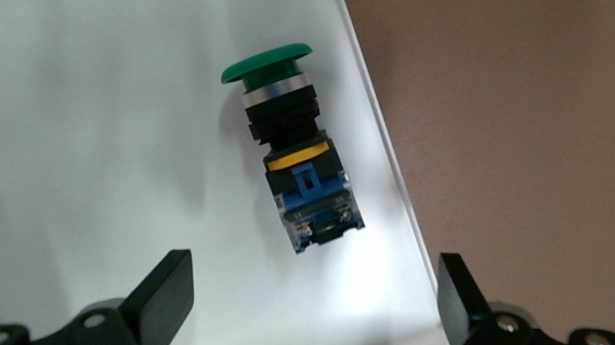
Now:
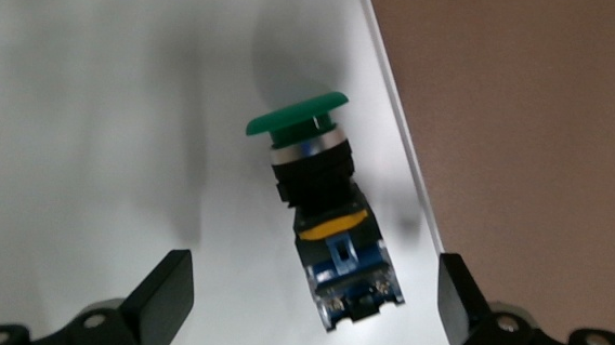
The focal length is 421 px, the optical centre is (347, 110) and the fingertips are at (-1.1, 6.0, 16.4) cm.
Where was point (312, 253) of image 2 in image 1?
[280, 183]
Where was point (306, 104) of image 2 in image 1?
[273, 52]
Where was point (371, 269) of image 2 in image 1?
[334, 196]
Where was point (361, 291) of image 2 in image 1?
[326, 218]
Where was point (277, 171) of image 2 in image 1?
[249, 113]
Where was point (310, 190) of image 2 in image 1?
[278, 128]
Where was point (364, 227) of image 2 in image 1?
[326, 159]
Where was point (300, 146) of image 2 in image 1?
[268, 88]
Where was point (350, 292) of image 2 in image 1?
[316, 218]
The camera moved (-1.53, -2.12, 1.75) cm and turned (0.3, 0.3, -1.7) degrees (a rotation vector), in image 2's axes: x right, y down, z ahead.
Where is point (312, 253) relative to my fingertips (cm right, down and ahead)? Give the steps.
Same point in image 1: (280, 183)
Lens distortion: small
Corrected for the turn = (280, 183) rotated by (-0.3, -0.3, 1.7) degrees = (276, 183)
Parallax in y = 183 - 253 = -70 px
Pixels from centre = 183 - 110 = 73 px
Depth = (focal length * move down - pixels from centre * move ahead) / parallax = (421 * (-2.12) - 73 * 1.75) / (-70) = (-892.52 - 127.75) / (-70) = -1020.27 / (-70) = 14.6 cm
Right of the camera = (x - centre x) * depth / focal length = (312 - 347) * 14.6 / 421 = -1.2 cm
Down from the camera = (y - centre y) * depth / focal length = (253 - 110) * 14.6 / 421 = 5.0 cm
From the fingertips = (right, down, depth) - fingertips = (-1.2, 5.0, 14.6) - (-1.1, 6.0, 16.4) = (-0.1, -1.0, -1.8) cm
Would the fingertips close on that exact spot? maybe
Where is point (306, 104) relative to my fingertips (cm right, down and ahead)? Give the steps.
Same point in image 1: (273, 52)
Lens distortion: small
Corrected for the turn = (273, 52) rotated by (-0.3, -0.3, 1.7) degrees = (273, 52)
Parallax in y = 52 - 104 = -52 px
Pixels from centre = 52 - 110 = -58 px
Depth = (focal length * move down - pixels from centre * move ahead) / parallax = (421 * (-2.12) - (-58) * 1.75) / (-52) = (-892.52 - (-101.5)) / (-52) = -791.02 / (-52) = 15.2 cm
Right of the camera = (x - centre x) * depth / focal length = (306 - 347) * 15.2 / 421 = -1.5 cm
Down from the camera = (y - centre y) * depth / focal length = (104 - 110) * 15.2 / 421 = -0.2 cm
From the fingertips = (right, down, depth) - fingertips = (-1.5, -0.2, 15.2) - (-1.1, 6.0, 16.4) = (-0.4, -6.2, -1.2) cm
Would the fingertips close on that exact spot? no
